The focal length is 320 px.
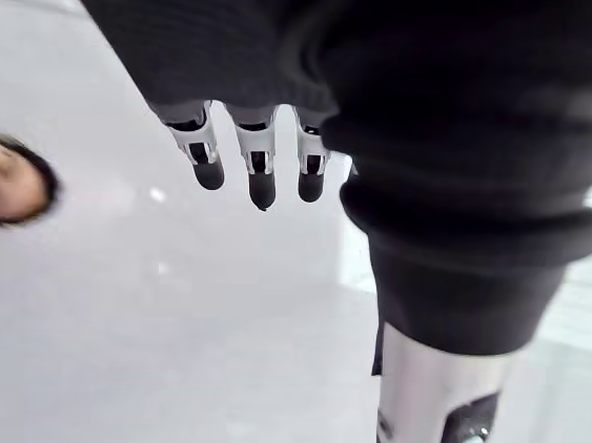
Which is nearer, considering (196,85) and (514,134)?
(514,134)

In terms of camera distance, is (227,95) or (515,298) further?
(227,95)

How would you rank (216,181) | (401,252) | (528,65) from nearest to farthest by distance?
(528,65) → (401,252) → (216,181)

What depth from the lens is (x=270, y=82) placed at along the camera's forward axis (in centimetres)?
7.5

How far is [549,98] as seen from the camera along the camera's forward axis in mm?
45

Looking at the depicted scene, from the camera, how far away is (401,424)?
84mm

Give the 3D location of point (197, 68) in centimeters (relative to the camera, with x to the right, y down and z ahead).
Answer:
(-2.3, -3.5, 7.7)

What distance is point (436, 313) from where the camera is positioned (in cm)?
6.7

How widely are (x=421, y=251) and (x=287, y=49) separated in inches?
1.85

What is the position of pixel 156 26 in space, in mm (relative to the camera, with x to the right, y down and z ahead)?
(-28, -39, 67)

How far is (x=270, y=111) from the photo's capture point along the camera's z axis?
0.144 m

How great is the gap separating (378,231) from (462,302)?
22 mm

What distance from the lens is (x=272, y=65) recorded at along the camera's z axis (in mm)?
70

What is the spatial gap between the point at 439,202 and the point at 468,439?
2.58 inches

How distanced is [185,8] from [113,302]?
2.868ft

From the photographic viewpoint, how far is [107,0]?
6.9 centimetres

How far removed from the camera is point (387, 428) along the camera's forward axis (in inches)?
3.54

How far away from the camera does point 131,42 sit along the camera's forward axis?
0.073m

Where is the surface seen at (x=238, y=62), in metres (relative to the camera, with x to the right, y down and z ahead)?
(-0.012, -0.034, 0.072)

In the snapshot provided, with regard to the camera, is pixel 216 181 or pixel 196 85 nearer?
pixel 196 85

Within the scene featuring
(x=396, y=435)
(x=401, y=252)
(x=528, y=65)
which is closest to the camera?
(x=528, y=65)

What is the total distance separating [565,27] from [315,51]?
0.119ft

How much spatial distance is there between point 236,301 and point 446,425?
0.954 m
